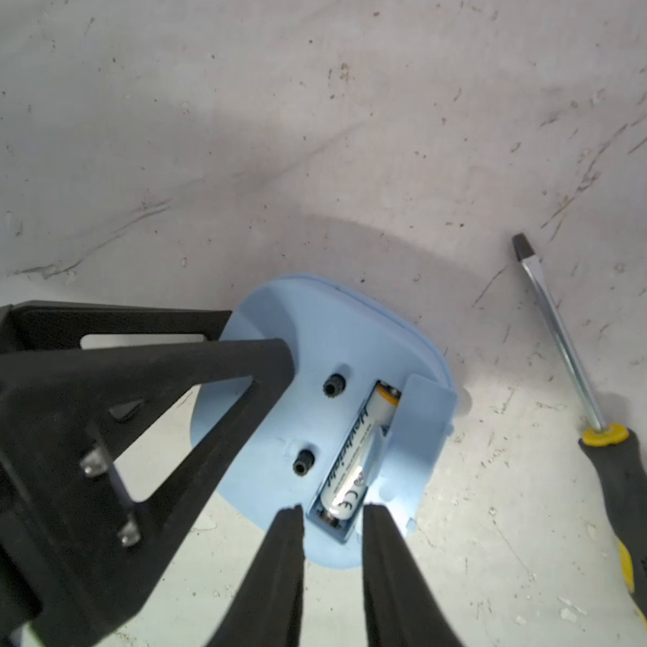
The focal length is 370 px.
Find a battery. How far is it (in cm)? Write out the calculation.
Pixel: (343, 490)
Endpoints: (328, 523), (393, 388)
Size in the image = √((393 − 328)² + (523 − 388)²) = 150 px
Physical size ≈ 5.5 cm
Distance from the camera = focal length × physical size ÷ size in the image = 370 × 5.5 ÷ 150 = 13.6 cm
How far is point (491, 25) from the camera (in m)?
0.139
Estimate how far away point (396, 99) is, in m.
0.151
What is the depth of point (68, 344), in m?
0.135
